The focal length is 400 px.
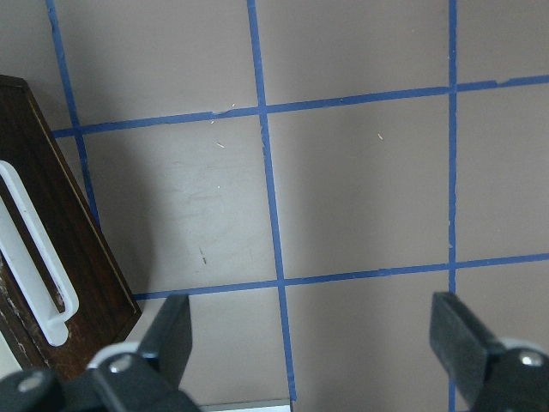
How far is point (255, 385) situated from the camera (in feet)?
1.959

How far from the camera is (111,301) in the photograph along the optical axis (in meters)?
0.506

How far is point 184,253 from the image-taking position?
548 millimetres

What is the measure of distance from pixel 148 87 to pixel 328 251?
1.026 feet

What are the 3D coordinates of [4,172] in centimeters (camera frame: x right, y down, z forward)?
(-24.7, -2.9, 35.7)

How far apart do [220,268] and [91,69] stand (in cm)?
30.0

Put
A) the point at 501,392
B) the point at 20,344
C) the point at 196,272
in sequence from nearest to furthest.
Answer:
1. the point at 501,392
2. the point at 20,344
3. the point at 196,272

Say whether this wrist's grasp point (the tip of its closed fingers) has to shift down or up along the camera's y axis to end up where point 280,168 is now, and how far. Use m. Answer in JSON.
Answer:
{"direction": "up", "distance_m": 0.085}

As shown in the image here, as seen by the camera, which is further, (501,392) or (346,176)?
(346,176)

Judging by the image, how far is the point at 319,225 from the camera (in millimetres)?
539

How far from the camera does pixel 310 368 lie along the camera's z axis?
590 mm

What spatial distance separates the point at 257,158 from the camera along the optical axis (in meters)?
0.518

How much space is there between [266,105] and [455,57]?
0.237m

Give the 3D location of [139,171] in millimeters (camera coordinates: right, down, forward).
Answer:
(-184, -43, 521)

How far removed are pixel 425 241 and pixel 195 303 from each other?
0.330m

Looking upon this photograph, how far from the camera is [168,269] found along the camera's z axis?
0.553 m

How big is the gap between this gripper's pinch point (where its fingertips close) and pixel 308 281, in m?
0.406

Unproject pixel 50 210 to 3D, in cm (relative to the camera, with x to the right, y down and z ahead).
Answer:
(-26.1, 0.7, 45.3)

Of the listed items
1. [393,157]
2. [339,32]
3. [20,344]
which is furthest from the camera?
[393,157]

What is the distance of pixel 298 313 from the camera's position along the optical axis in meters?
0.569

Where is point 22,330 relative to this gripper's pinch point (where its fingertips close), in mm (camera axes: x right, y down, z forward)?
(-241, 73, 195)

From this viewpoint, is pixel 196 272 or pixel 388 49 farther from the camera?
pixel 196 272

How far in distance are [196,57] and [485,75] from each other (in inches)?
13.96

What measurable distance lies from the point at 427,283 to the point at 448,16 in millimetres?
343

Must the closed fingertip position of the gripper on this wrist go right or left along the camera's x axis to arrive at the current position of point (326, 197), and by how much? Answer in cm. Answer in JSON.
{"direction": "right", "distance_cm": 4.8}

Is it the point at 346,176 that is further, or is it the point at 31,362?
the point at 346,176

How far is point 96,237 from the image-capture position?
0.523 metres
